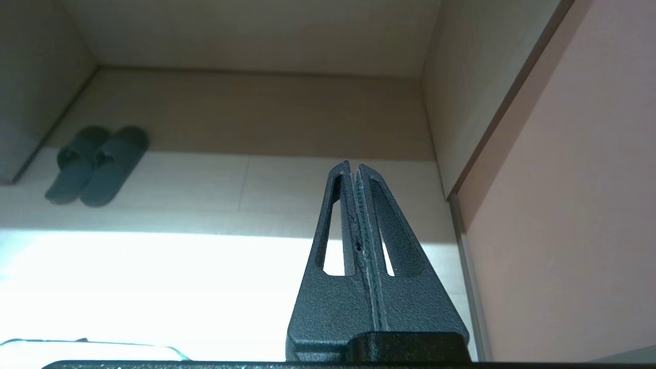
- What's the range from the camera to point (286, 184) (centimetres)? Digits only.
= 90.8
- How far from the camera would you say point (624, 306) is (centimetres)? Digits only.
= 37.0
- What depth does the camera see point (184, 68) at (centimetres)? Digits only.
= 116.1
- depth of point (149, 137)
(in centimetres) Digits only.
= 98.8
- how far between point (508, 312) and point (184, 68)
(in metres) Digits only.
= 1.192
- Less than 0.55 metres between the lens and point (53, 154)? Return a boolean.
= false
